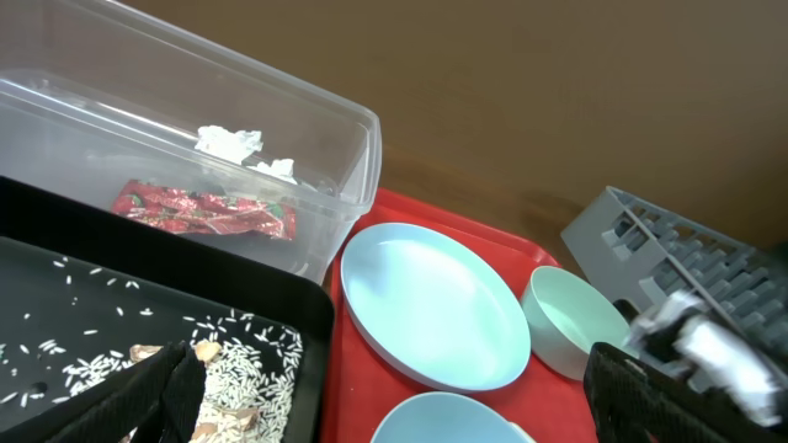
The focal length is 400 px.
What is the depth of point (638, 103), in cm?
59.1
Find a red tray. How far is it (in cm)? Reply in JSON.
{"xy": [539, 401], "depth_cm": 33.3}
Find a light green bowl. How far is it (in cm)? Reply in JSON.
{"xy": [573, 318], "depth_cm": 43.2}
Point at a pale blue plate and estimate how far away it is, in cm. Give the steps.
Position in the image: (436, 313)
Edge pixels: (358, 233), (508, 383)
Size in the image = √((508 − 358)² + (383 − 233)²) = 212 px
True size ≈ 18.1 cm
Depth = focal length × true size / size in the image = 400 × 18.1 / 212 = 34.2 cm
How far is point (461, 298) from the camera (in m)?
0.395
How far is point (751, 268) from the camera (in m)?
0.661
